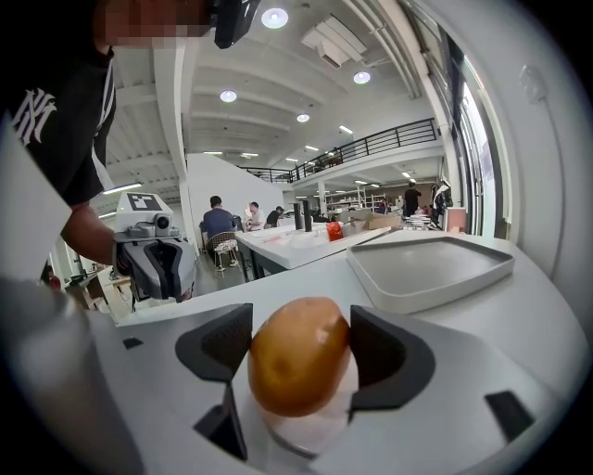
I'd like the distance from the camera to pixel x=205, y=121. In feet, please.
~8.3 ft
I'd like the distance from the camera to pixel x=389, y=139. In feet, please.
~8.0 ft
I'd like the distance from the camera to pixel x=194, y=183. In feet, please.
~8.6 ft
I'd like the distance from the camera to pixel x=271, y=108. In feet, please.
~8.8 ft
